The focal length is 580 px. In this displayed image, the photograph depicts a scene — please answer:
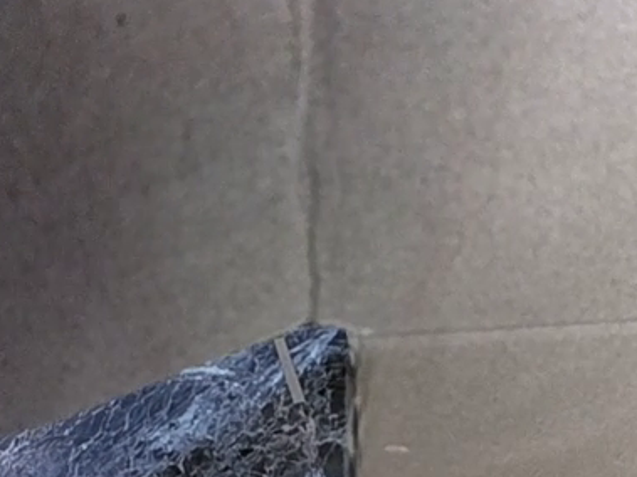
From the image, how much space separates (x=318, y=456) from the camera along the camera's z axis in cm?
20.7

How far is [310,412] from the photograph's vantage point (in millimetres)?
219

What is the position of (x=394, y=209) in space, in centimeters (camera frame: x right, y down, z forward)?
(0.6, -0.3, 4.8)

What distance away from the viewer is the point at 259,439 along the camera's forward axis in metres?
0.210

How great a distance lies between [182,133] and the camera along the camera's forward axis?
0.043 m

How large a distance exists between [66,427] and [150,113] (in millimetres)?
204

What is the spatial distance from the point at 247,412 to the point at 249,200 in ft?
0.610

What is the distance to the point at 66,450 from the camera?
0.655 ft

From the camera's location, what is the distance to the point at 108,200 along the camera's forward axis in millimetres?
44

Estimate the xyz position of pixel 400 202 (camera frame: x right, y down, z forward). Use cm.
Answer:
(0.7, -0.3, 4.8)

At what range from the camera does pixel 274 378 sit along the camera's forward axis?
227 mm

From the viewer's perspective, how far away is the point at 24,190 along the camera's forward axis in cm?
4.3

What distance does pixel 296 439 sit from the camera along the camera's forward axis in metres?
0.211

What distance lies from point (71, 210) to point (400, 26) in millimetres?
29

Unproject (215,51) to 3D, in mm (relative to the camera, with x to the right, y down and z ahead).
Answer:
(-8, -14, 41)
